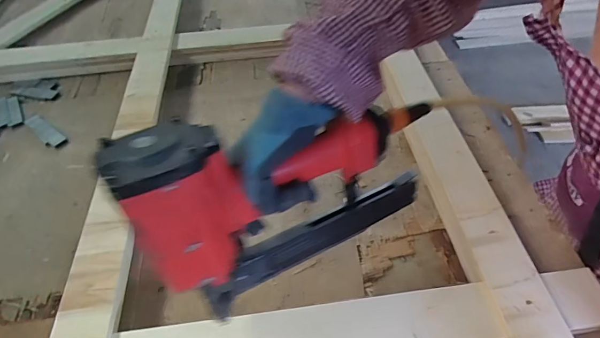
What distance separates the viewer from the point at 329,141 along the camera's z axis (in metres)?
0.354

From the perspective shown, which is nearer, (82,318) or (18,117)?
(82,318)

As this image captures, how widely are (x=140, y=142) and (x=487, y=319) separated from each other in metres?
0.439

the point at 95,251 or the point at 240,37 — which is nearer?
the point at 95,251

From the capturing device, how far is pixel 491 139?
71.3 centimetres

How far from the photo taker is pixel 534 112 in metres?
1.594

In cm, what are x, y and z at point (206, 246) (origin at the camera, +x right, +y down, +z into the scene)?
(-8.2, 6.9, 31.6)

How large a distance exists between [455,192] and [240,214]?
0.362m

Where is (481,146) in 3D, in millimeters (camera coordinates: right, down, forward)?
(358, -45, 705)

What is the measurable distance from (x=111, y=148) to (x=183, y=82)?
2.054 feet

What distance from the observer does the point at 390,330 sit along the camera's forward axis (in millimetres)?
445

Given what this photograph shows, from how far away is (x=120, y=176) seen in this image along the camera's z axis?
250 mm

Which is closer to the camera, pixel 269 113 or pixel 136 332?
pixel 269 113

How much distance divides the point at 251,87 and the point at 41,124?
17.65 inches

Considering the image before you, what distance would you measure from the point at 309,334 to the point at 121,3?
1066 mm

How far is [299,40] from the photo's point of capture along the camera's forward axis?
296 mm

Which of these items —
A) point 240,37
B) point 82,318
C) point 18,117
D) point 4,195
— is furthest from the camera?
point 240,37

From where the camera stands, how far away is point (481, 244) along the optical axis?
0.494 metres

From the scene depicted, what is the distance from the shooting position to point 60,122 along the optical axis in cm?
75.8

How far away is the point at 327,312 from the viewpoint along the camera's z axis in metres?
0.459

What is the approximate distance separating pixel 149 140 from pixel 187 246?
0.307 ft

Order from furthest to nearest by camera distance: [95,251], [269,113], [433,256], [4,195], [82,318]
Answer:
[4,195]
[433,256]
[95,251]
[82,318]
[269,113]

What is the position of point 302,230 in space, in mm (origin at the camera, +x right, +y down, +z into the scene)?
(3, 72, 419)
